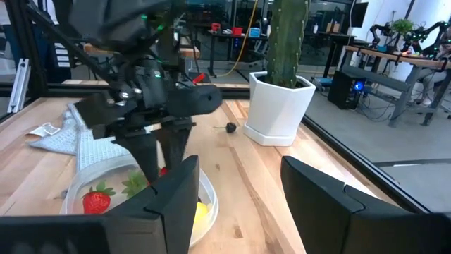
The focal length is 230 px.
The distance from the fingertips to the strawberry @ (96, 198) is 25 cm.
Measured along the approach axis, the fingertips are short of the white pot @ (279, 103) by 33 cm.
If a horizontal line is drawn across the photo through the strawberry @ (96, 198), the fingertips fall above it.
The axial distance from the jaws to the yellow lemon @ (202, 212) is 11 cm.
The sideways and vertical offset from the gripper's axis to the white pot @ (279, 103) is 10 cm to the right and 6 cm down.
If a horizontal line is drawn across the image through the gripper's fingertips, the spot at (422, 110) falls above it.
